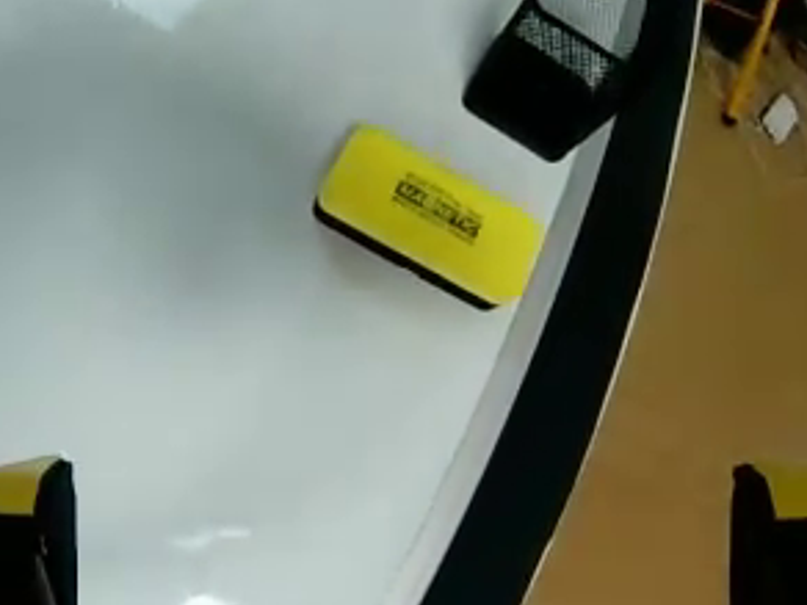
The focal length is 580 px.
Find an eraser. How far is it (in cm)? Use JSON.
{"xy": [432, 211], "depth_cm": 28.1}
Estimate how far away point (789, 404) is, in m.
1.307
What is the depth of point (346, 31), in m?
0.338
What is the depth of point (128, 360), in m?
0.241
